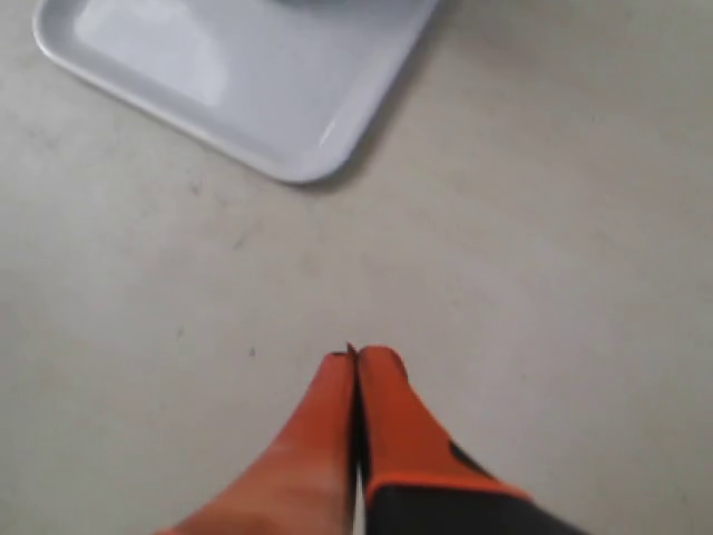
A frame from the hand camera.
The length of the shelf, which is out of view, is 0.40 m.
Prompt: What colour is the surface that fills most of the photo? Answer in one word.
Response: Beige

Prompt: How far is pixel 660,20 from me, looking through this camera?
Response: The camera is separated from pixel 660,20 by 292 mm.

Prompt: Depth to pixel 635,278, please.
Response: Pixel 635,278 sits 276 mm from the camera.

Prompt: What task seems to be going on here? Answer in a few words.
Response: Unclear, perhaps handling something on a tray

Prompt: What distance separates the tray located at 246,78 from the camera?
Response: Along the camera's viewing axis, the tray located at 246,78 is 303 mm out.

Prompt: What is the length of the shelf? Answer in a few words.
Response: 0.40 m

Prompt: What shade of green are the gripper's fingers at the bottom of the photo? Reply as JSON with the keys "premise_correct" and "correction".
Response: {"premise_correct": false, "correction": "The gripper's fingers are orange-red, not green."}

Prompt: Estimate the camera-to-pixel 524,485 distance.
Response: From the lens, pixel 524,485 is about 266 mm away.

